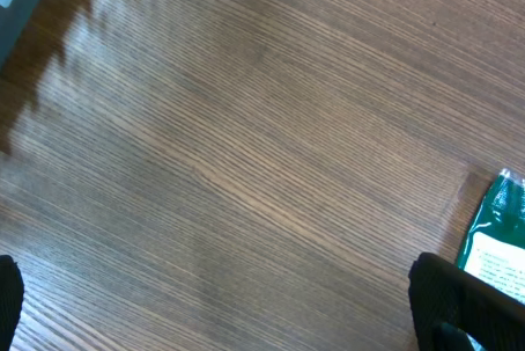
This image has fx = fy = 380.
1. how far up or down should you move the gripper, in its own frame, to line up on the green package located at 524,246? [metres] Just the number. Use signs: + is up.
-0.101
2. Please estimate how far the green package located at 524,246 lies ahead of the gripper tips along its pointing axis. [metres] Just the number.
0.125
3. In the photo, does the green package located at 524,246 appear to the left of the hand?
no
